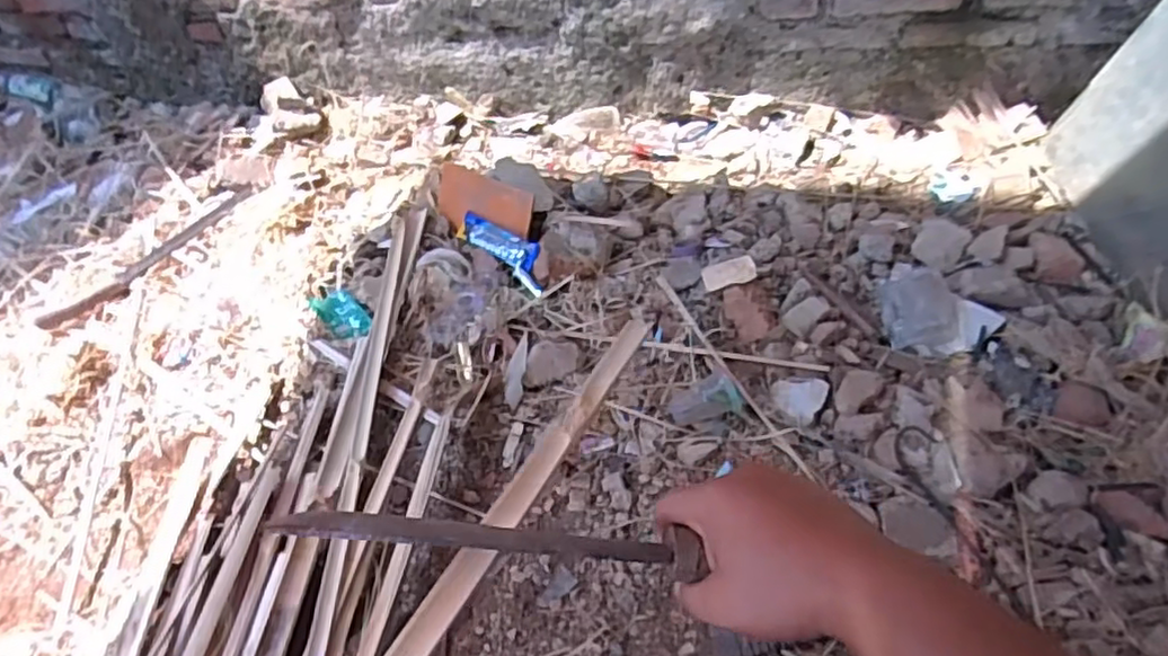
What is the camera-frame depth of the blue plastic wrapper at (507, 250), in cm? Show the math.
Opposite edges: (463, 223), (542, 288)
True span parallel to the image plane ~ 16.1 cm
Span in pixels = sqrt((542 - 463)**2 + (288 - 223)**2) = 102 px
Focal length ~ 720 px
Distance from the camera = focal length * true span / span in pixels = 720 * 16.1 / 102 = 113.6 cm
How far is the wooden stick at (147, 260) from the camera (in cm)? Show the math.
Opposite edges: (39, 328), (249, 196)
True span parallel to the image plane ~ 41.6 cm
Span in pixels = sqrt((249 - 39)**2 + (328 - 196)**2) = 248 px
Distance from the camera = focal length * true span / span in pixels = 720 * 41.6 / 248 = 120.8 cm
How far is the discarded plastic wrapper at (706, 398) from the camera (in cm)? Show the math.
Opposite edges: (673, 419), (736, 385)
True span parallel to the image plane ~ 9.8 cm
Span in pixels = sqrt((736 - 673)**2 + (419 - 385)**2) = 72 px
Distance from the camera = focal length * true span / span in pixels = 720 * 9.8 / 72 = 98.0 cm
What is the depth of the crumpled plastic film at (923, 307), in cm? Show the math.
Opposite edges: (900, 264), (900, 349)
True span parallel to the image plane ~ 12.6 cm
Span in pixels = 349 - 264 = 85 px
Distance from the camera = focal length * true span / span in pixels = 720 * 12.6 / 85 = 106.7 cm
